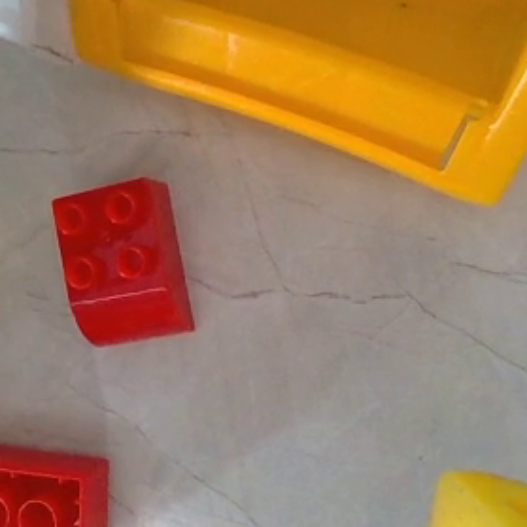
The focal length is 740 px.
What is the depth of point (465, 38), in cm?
20.7
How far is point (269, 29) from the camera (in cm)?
18.1
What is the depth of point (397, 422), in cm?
21.3
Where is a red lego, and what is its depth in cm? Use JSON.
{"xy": [127, 288], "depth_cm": 21.6}
